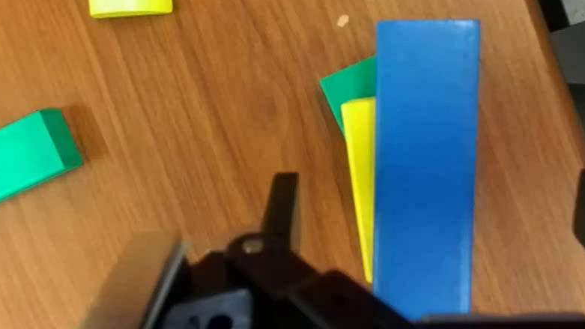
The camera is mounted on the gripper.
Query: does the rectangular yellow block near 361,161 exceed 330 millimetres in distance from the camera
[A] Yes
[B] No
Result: B
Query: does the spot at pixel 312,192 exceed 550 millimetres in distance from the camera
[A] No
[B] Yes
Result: A
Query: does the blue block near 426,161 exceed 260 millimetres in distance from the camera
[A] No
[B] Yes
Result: A
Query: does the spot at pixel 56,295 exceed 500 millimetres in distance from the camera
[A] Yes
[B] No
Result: B
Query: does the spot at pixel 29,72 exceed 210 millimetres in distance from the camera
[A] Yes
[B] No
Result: A
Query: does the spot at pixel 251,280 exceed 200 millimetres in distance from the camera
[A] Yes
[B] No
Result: B
